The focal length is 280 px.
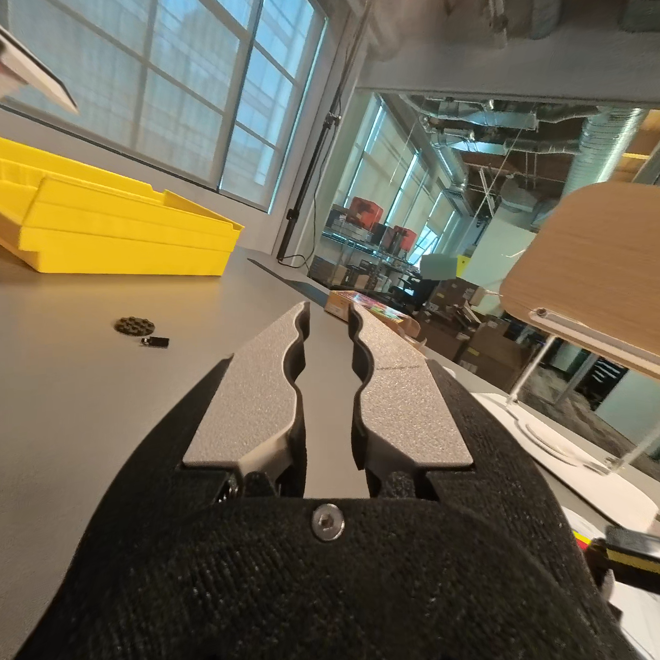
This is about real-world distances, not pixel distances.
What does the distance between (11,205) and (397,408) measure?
57.3 cm

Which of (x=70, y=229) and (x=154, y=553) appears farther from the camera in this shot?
(x=70, y=229)

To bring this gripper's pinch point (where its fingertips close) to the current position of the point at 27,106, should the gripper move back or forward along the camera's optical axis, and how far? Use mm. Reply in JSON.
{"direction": "forward", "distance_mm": 1676}

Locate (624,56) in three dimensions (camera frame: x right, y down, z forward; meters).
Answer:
(2.050, -1.904, 1.931)

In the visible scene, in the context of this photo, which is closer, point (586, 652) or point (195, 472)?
point (586, 652)

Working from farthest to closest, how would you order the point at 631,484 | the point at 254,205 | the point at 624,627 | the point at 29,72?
the point at 254,205
the point at 631,484
the point at 29,72
the point at 624,627

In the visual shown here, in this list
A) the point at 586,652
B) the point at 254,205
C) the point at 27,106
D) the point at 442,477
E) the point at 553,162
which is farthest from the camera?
the point at 553,162

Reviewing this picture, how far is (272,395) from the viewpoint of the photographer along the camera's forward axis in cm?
8.1

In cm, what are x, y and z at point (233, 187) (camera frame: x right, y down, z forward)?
(-107.4, -157.8, 307.3)

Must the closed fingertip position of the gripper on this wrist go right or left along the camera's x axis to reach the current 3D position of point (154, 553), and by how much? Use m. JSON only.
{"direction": "left", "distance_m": 0.029}

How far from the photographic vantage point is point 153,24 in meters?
2.074

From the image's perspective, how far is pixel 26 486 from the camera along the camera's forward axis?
12.9 centimetres

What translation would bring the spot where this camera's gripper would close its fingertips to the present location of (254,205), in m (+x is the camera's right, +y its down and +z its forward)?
(-0.900, -1.475, 3.164)

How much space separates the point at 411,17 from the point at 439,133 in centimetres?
157.3

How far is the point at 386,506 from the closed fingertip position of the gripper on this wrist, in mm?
112

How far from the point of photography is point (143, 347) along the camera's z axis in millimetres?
252

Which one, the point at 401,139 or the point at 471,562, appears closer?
the point at 471,562

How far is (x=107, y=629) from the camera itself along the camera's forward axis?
1.54 inches

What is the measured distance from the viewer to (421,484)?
0.063 meters

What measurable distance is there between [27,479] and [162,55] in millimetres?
3257

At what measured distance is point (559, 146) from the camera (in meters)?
3.405

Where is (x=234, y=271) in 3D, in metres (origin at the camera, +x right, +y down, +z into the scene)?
(-0.206, -0.125, 0.595)

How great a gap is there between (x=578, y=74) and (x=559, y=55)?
22.7 centimetres

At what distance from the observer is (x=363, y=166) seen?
14.502ft

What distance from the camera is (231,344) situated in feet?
1.037

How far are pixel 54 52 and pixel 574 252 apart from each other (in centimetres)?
308.5

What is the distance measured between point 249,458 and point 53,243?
368 mm
